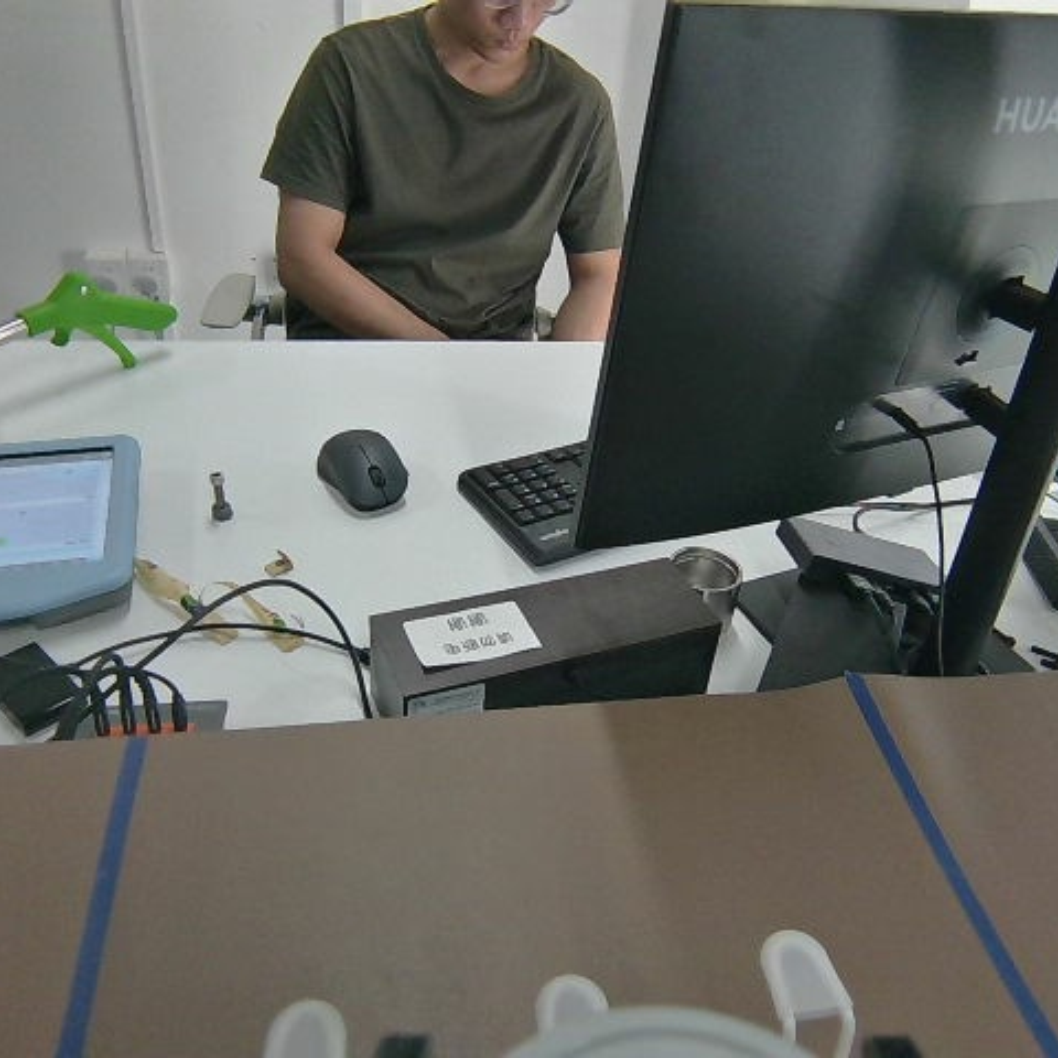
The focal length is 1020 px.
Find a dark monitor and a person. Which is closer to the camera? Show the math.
Dark monitor: pixel (884, 267), depth ≈ 58.8 cm
Person: pixel (457, 164), depth ≈ 141.3 cm
Compare the depths: 58.8 < 141.3
Closer: dark monitor
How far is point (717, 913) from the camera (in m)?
0.470
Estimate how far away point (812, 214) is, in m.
0.543
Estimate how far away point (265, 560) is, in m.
0.817
